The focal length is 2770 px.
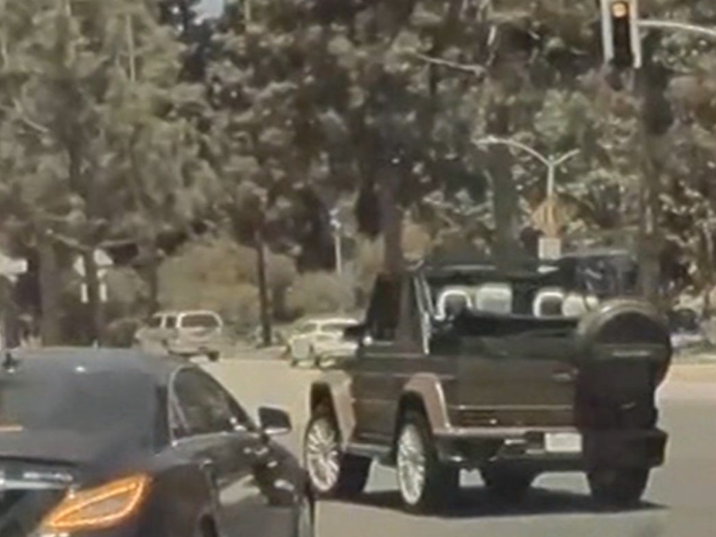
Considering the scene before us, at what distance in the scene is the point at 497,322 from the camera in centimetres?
2234

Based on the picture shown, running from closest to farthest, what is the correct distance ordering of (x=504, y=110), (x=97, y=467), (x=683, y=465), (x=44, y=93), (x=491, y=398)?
(x=97, y=467) → (x=491, y=398) → (x=683, y=465) → (x=44, y=93) → (x=504, y=110)

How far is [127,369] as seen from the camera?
43.5ft

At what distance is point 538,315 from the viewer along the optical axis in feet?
74.3

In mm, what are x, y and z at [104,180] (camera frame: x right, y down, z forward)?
(-6284, -2191, 69033)

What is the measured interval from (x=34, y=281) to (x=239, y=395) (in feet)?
85.2

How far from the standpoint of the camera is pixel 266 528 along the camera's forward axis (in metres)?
14.5

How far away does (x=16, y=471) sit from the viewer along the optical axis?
12.0 metres

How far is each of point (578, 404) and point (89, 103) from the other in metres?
46.2

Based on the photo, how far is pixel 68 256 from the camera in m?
70.8

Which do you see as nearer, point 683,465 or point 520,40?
point 683,465

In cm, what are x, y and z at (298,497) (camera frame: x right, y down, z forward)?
(-33, 127, 1536)

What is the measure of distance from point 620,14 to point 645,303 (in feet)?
52.6

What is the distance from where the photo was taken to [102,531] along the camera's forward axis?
39.4 ft

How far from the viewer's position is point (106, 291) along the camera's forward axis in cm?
7753

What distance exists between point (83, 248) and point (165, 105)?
8829 millimetres

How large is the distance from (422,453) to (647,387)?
1895 mm

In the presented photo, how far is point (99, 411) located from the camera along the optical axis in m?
12.7

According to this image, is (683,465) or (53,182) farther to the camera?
(53,182)

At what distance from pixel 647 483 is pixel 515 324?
9.88 ft

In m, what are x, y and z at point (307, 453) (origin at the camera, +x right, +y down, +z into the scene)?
(-0.44, 1.63, 24.47)

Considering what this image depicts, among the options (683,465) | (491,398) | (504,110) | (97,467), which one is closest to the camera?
(97,467)
